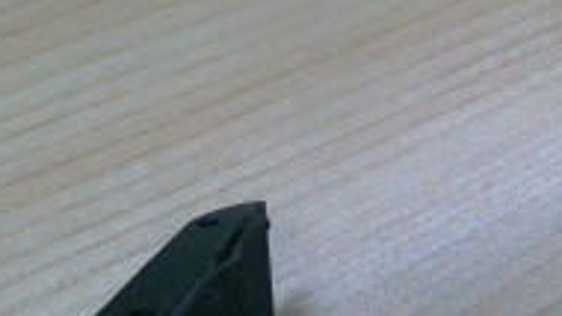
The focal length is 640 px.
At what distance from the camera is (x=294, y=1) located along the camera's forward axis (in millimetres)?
149

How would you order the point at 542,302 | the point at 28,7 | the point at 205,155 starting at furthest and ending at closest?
the point at 28,7 > the point at 205,155 > the point at 542,302

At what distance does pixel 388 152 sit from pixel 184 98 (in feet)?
0.142

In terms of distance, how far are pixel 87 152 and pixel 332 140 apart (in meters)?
0.047

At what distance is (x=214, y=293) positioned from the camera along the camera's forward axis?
7.4cm

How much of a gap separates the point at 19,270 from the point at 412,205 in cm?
6.9

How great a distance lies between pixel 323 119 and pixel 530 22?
50 millimetres

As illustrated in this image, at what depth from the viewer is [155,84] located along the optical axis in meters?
0.141

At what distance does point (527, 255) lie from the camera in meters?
0.104

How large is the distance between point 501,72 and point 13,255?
0.319 ft

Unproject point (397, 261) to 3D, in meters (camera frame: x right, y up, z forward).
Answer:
(0.020, -0.018, 0.108)

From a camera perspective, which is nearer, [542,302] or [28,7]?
[542,302]

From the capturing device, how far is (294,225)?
11.6 centimetres

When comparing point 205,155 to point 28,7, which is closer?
point 205,155

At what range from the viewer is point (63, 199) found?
0.421ft

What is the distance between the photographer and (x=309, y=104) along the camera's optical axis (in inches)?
5.16

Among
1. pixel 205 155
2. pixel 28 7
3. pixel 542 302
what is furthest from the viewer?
pixel 28 7

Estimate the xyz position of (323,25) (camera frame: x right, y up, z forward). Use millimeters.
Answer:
(10, 29, 143)

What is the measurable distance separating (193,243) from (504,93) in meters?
0.074

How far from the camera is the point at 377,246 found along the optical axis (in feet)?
0.363

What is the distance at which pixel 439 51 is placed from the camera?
133 mm

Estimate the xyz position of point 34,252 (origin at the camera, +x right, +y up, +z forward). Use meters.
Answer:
(-0.042, -0.017, 0.123)

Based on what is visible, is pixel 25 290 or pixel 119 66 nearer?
pixel 25 290
